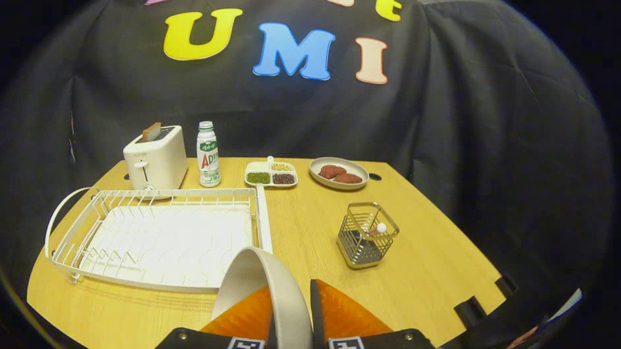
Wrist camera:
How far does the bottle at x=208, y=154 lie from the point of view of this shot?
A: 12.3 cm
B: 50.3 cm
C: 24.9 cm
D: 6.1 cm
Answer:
B
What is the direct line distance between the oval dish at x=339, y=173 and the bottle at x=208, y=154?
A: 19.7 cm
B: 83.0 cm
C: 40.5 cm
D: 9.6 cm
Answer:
C
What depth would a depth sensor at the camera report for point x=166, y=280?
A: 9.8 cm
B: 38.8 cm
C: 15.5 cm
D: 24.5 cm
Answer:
D
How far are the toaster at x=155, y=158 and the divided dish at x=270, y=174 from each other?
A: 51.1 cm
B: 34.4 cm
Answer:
B
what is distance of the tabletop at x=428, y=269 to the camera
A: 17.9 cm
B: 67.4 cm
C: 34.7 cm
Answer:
C
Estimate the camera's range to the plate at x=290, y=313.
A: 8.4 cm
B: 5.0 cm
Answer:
A
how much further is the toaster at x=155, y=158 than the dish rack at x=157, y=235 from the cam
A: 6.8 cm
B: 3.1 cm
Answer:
A
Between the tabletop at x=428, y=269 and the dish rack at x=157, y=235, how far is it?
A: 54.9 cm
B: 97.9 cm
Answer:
A
